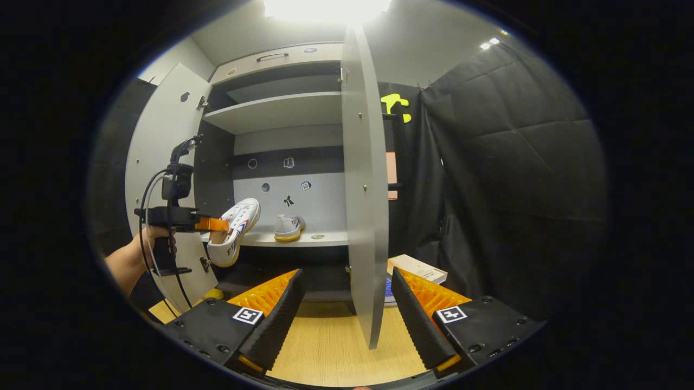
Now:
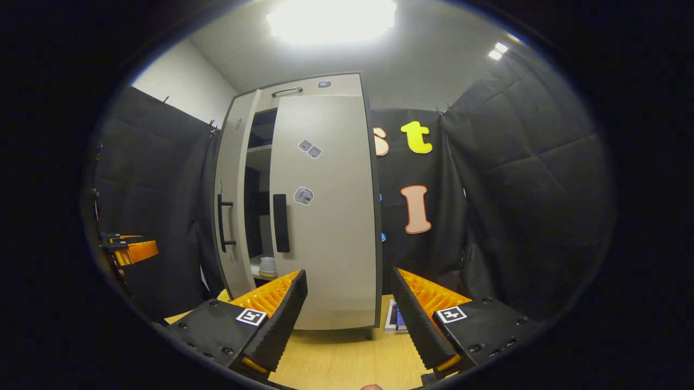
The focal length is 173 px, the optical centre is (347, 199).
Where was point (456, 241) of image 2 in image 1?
[433, 211]
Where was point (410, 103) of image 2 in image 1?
[392, 78]
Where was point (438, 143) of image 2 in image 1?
[417, 115]
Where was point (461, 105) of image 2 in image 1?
[443, 82]
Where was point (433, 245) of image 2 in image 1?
[411, 214]
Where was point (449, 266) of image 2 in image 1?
[427, 237]
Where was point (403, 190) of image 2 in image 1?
hidden
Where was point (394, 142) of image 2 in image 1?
hidden
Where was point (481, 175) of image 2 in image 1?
[459, 147]
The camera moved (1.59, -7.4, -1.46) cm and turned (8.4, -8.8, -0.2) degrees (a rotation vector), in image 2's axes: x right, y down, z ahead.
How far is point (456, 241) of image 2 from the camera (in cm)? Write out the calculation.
Match in image 1: (433, 211)
Lens distortion: too large to triangulate
Depth by eye ≈ 92.7 cm
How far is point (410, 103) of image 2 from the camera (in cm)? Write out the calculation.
Match in image 1: (392, 78)
Lens distortion: too large to triangulate
Depth by eye ≈ 111.5 cm
